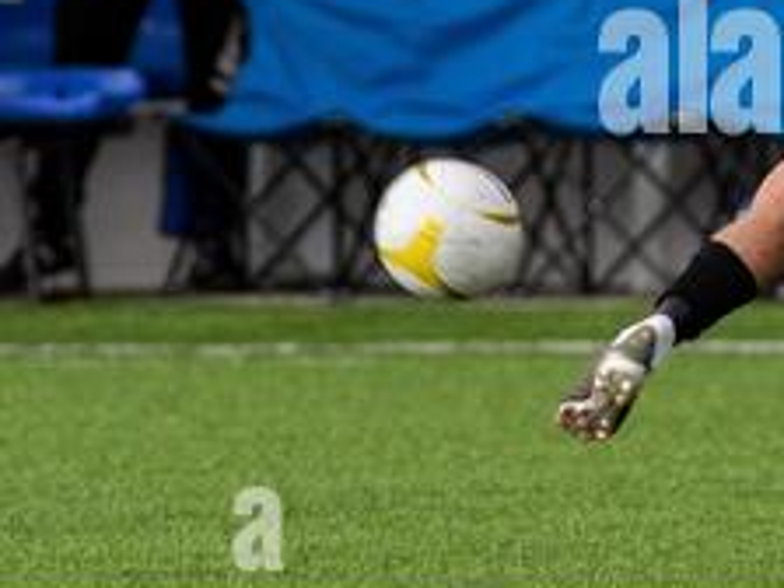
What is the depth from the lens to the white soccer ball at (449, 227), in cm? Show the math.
Edges: (372, 227), (523, 227)
True size across the line of sight ~ 29.4 cm
Size in the image = 523 - 372 = 151 px
Focal length ~ 4960 px
Depth = focal length * true size / size in the image = 4960 * 29.4 / 151 = 965.7 cm
